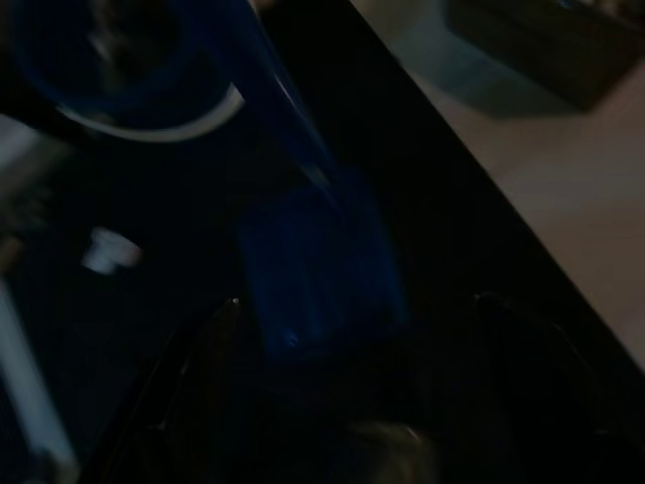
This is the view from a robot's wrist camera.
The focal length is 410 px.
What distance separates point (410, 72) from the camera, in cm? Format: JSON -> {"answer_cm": 44.5}
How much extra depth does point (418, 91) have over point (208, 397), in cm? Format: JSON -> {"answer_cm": 35.4}
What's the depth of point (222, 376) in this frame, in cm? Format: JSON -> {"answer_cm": 9.7}
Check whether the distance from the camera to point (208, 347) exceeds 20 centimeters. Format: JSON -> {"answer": false}
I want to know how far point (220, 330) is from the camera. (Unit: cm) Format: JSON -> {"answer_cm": 9.8}
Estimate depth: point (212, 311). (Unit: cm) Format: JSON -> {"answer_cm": 10.0}
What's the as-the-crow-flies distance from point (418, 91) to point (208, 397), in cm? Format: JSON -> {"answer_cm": 42.1}
